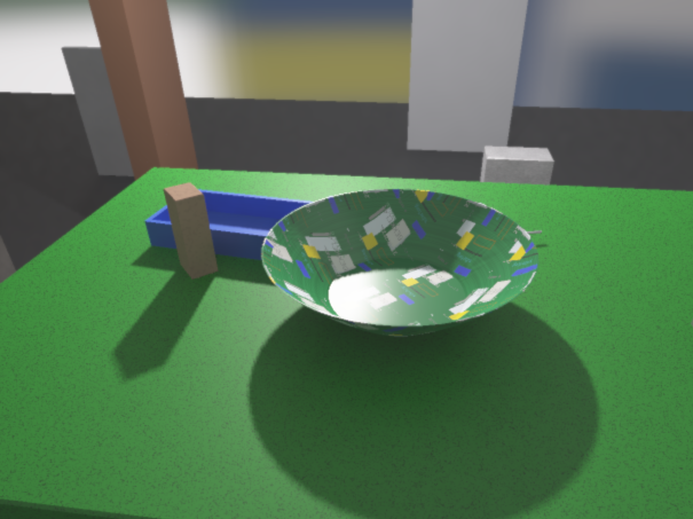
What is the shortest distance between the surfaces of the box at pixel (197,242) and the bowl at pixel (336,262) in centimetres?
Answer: 6.8
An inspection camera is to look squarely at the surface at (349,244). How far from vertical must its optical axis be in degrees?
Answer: 42
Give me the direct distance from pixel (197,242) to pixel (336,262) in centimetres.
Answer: 13.6
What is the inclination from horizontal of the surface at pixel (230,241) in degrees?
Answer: 90
